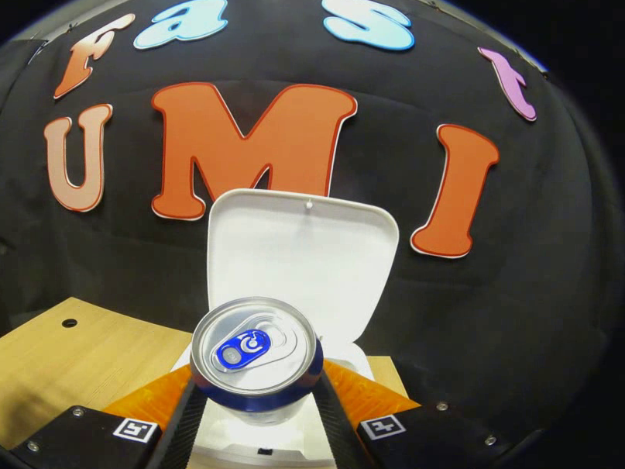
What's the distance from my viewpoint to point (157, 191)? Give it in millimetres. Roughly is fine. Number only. 387
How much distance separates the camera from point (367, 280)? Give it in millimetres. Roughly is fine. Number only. 246
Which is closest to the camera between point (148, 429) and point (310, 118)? point (148, 429)
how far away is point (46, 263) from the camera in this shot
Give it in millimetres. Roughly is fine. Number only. 399
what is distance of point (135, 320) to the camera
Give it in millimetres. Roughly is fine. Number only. 555
